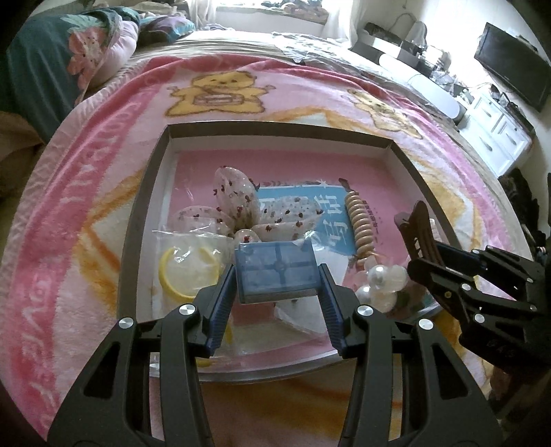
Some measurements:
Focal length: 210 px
depth at the spot at (328, 299) ... 9.2cm.
depth of the spot at (433, 283) ... 10.7cm.
the spot at (142, 128) depth from viewpoint ... 24.1cm.
sensor-to-spot at (406, 162) distance ... 24.3cm.
farther from lens, the spot at (354, 288) or the spot at (385, 300) ... The spot at (354, 288).
line length the spot at (142, 128) to the spot at (354, 288) ... 32.8cm.
